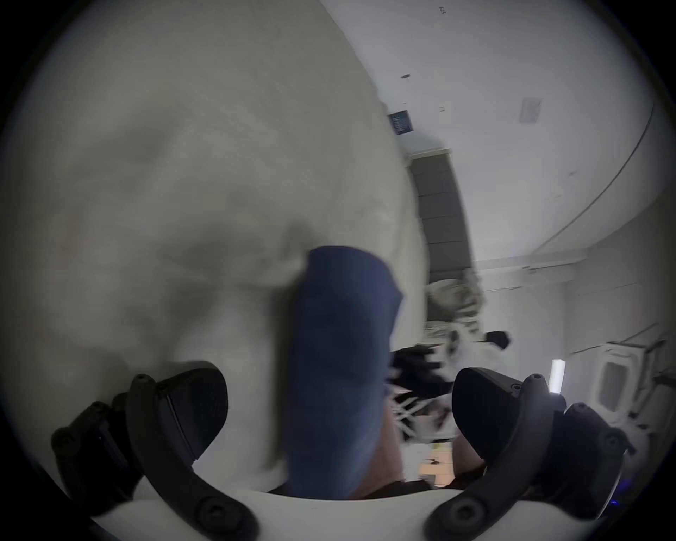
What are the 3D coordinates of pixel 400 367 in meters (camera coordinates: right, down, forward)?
(0.085, 0.130, 0.245)

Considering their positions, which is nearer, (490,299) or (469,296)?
(469,296)

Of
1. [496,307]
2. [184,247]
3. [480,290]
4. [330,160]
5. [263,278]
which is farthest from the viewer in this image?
[496,307]

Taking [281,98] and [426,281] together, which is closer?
[281,98]

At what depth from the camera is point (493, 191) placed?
1467 mm

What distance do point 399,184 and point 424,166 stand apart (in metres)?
0.76

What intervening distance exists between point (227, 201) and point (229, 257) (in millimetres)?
26

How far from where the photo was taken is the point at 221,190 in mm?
74

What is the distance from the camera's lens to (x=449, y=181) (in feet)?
3.37

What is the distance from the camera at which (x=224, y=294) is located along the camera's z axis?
7.6cm

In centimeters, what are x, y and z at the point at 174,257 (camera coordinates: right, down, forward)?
(-5.9, -0.5, 5.6)

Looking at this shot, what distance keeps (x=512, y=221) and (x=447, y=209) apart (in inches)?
77.39

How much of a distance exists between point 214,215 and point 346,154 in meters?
0.19

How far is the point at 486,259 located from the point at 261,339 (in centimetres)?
464.9

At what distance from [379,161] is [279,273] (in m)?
0.37

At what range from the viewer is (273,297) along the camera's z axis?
0.10 metres

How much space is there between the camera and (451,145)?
3.499ft

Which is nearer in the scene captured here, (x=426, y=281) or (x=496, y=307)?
(x=426, y=281)

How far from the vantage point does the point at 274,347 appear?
3.94 inches

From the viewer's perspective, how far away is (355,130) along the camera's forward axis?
250 millimetres

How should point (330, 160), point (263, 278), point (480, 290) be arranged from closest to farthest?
point (263, 278)
point (330, 160)
point (480, 290)

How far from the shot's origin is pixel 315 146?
0.485ft

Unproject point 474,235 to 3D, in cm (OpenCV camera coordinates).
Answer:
(202.2, -53.0, 252.8)
